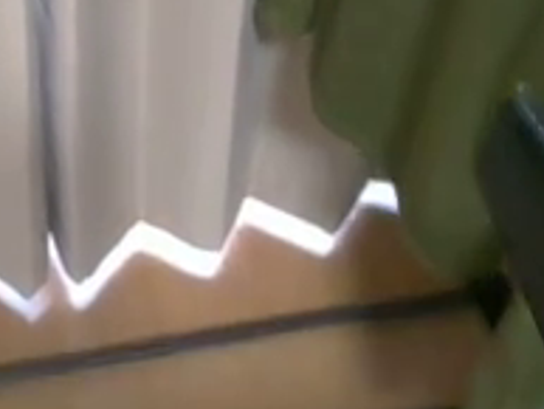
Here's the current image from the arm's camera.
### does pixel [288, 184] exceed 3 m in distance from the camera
No

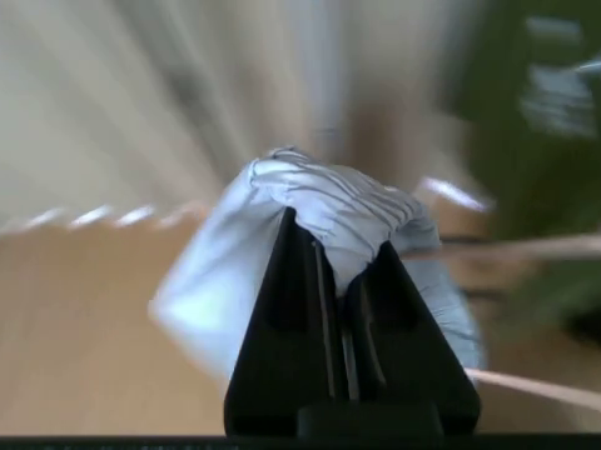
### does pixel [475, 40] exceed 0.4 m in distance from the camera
Yes

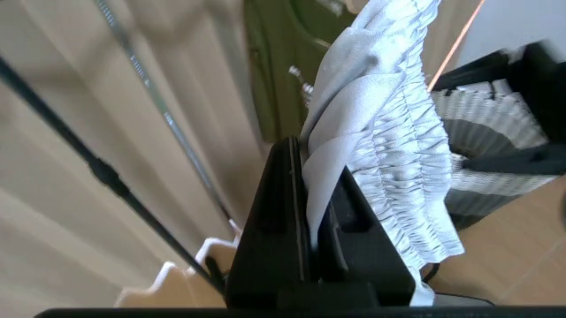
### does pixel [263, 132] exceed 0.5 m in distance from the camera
Yes

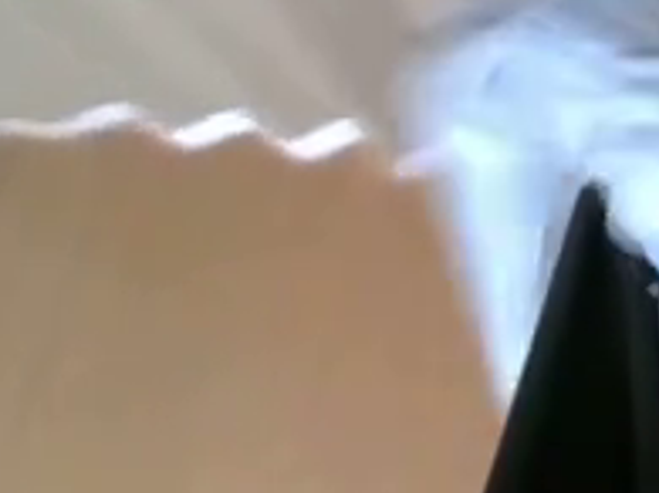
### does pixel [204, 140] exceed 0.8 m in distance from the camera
Yes

